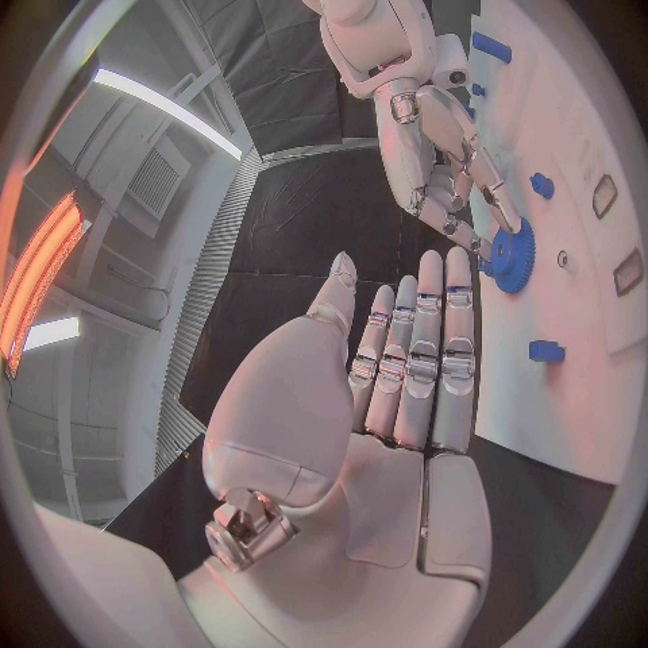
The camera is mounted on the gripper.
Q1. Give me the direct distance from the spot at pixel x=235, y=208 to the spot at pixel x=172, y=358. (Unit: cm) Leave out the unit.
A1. 107.2

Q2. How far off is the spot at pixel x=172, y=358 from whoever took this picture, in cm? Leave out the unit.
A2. 111.8

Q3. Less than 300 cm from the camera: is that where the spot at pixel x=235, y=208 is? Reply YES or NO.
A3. YES

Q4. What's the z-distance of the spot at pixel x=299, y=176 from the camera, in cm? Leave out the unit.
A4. 102.4

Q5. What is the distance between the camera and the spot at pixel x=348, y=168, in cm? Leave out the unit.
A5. 90.5

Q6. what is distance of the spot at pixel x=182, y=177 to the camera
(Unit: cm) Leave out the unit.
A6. 132.9

